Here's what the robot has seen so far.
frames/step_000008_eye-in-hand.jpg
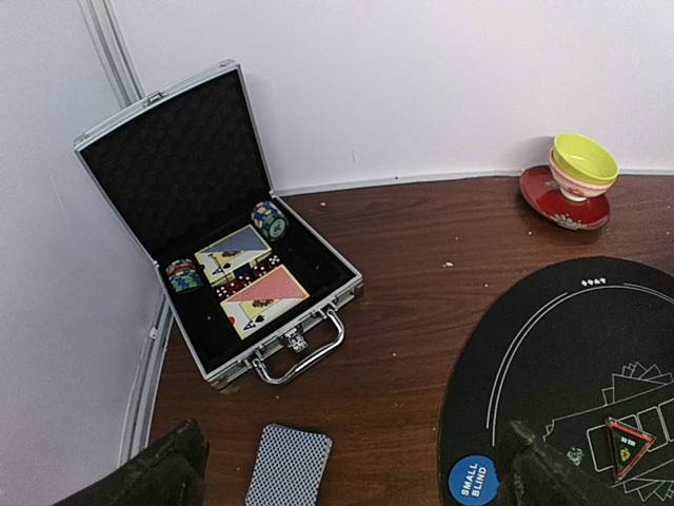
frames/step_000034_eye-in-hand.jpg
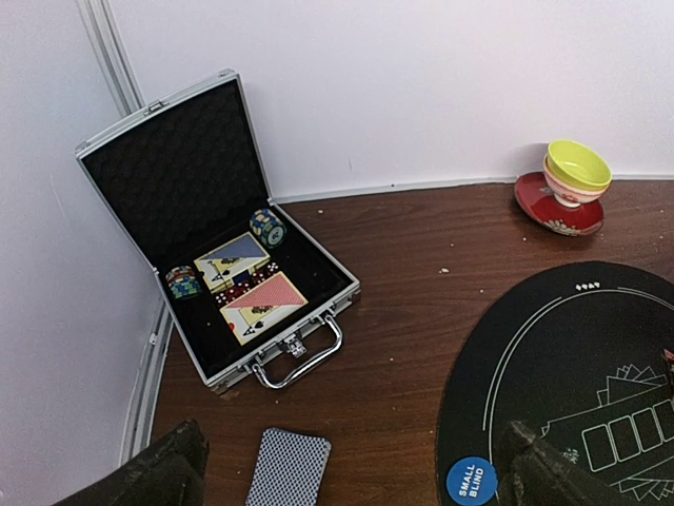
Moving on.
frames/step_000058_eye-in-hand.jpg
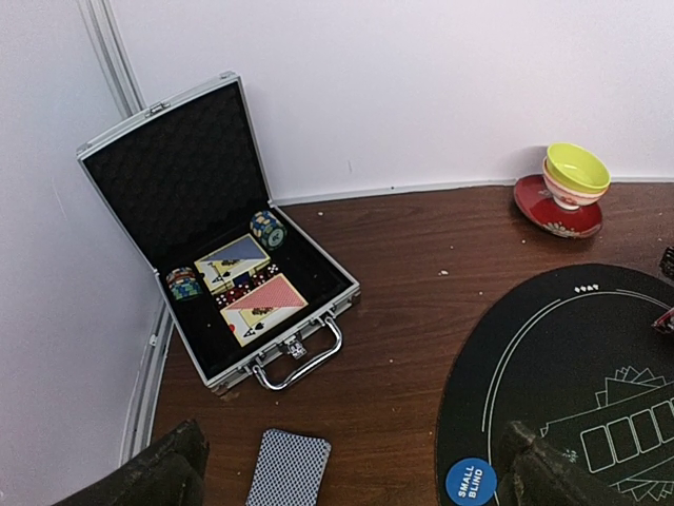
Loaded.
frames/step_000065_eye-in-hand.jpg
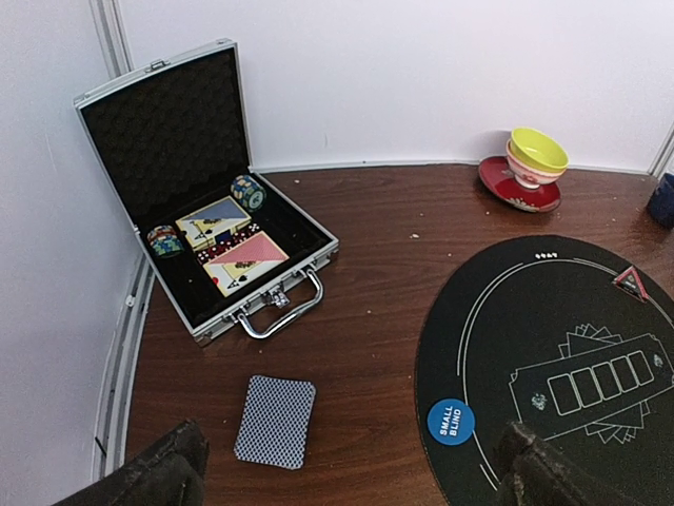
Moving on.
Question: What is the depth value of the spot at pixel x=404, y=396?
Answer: 338 millimeters

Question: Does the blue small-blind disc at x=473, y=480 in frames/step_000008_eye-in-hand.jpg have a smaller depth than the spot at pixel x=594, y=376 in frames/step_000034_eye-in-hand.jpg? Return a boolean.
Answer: True

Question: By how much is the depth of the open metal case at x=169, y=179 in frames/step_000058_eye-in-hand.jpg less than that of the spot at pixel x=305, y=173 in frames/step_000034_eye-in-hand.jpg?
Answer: 174 millimeters

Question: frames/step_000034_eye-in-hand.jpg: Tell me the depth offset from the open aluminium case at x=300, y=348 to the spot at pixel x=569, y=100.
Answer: 98 millimeters

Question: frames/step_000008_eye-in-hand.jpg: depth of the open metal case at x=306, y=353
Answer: 374 millimeters

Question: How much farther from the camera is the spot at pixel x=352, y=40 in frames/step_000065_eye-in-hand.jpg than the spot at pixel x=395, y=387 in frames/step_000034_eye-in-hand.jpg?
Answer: 109 millimeters

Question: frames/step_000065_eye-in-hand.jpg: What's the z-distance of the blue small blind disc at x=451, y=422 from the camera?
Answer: 313 millimeters

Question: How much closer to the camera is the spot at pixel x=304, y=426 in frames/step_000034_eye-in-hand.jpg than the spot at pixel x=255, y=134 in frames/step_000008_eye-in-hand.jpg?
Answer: 92 millimeters

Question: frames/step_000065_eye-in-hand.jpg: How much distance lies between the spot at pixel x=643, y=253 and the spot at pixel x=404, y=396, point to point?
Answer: 514 millimeters

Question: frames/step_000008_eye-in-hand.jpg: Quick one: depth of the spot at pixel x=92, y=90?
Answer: 348 millimeters

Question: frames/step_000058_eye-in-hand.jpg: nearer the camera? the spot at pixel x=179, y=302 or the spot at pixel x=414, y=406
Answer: The spot at pixel x=414, y=406

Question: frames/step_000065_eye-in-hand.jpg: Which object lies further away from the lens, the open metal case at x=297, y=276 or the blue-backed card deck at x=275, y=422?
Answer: The open metal case

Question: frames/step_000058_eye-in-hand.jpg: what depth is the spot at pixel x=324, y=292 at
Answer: 411 millimeters

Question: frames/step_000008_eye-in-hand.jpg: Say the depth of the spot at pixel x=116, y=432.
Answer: 352 millimeters

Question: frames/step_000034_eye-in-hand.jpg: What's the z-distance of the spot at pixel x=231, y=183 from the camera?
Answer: 454 millimeters

